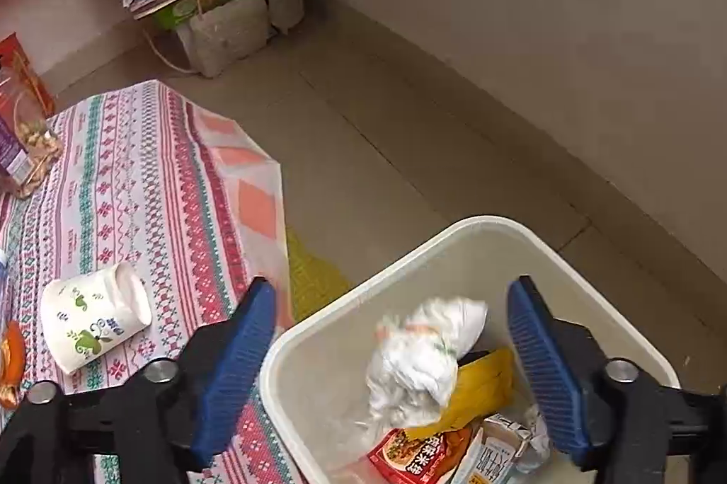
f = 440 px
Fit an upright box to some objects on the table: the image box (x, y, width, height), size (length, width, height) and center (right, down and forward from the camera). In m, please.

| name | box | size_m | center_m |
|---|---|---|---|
| white paper cup | [40, 263, 112, 111] | [0.092, 0.066, 0.050] | [-0.207, 0.073, 0.294] |

